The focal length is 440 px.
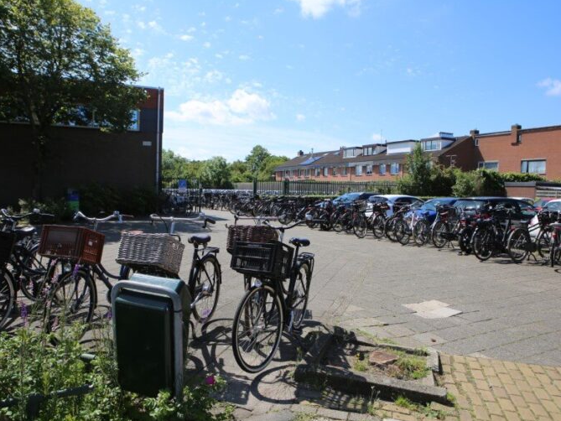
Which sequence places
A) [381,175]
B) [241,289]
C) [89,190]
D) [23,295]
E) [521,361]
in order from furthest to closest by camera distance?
[381,175], [89,190], [241,289], [23,295], [521,361]

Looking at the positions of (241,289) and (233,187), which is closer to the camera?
(241,289)

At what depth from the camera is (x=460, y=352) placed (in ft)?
14.4

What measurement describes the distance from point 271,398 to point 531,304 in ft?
15.9

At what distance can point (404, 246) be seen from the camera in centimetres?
1255

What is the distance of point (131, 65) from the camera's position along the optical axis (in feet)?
58.8

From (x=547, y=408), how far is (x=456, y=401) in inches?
24.7

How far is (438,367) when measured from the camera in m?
3.82

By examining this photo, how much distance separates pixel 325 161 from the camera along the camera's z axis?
69383 millimetres

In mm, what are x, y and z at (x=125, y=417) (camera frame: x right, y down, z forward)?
(-866, 1153, 2455)

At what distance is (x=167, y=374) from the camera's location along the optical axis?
2.39m

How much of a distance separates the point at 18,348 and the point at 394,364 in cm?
288

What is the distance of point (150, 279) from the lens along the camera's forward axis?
8.09 ft

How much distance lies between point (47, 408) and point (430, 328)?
4.08 metres

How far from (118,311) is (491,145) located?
174 ft

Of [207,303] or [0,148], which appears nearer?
[207,303]

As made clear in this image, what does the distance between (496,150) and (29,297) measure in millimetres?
51185

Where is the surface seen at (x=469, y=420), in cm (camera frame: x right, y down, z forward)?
(128, 143, 306)

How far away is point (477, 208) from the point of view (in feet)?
41.5

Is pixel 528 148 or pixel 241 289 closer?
pixel 241 289

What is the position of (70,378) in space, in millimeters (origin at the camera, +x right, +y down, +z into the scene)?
(-1199, 961, 2506)

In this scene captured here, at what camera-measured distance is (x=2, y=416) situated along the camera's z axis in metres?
2.23

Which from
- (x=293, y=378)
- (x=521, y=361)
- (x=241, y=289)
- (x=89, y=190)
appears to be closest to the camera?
(x=293, y=378)
